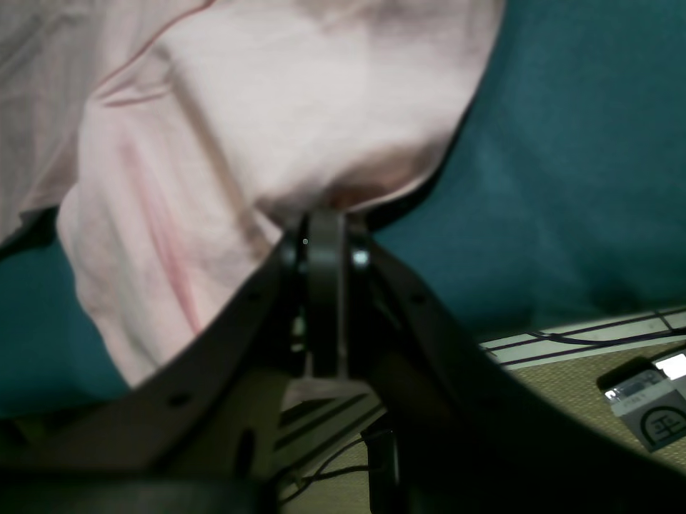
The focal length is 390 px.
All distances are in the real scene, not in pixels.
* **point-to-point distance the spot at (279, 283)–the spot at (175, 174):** 8.3 cm
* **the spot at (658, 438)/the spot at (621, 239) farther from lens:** The spot at (658, 438)
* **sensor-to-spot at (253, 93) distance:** 12.6 cm
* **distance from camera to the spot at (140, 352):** 14.4 cm
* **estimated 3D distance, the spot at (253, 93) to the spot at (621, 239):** 11.1 cm
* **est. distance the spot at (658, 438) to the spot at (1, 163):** 86.0 cm
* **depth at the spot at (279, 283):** 8.4 cm
